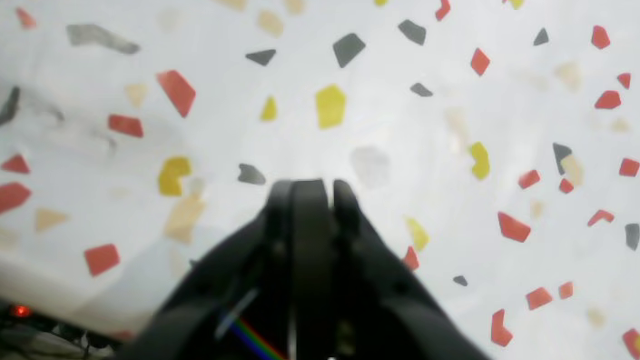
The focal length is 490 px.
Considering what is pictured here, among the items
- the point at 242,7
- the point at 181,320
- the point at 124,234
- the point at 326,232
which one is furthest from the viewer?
the point at 242,7

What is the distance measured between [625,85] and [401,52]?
0.095 metres

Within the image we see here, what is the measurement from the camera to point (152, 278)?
12.8cm

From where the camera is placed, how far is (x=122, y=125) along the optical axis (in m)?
0.146

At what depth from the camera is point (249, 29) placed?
0.163 metres

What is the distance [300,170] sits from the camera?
160mm

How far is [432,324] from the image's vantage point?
0.078m

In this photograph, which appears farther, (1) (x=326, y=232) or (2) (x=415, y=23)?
(2) (x=415, y=23)

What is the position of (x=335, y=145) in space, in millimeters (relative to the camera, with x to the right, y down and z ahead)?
(5, -11, 165)

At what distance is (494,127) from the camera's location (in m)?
0.183

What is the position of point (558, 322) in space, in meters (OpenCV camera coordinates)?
(0.088, 0.053, 0.179)

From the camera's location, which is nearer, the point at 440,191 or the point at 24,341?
the point at 440,191

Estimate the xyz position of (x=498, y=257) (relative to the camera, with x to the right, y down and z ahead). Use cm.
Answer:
(6.4, 2.8, 17.6)

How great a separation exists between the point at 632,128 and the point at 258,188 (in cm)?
15.0

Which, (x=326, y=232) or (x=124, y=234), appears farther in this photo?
(x=124, y=234)

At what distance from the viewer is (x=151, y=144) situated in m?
0.148

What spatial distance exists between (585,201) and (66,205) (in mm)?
178

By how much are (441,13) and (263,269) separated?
0.426 feet

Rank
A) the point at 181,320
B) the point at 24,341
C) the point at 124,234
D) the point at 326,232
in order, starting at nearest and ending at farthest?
1. the point at 181,320
2. the point at 326,232
3. the point at 124,234
4. the point at 24,341

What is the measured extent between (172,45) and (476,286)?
128 millimetres

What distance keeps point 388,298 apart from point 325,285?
1.5cm

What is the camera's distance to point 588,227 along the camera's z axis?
18.8 cm

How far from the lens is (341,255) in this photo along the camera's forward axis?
9.9 centimetres
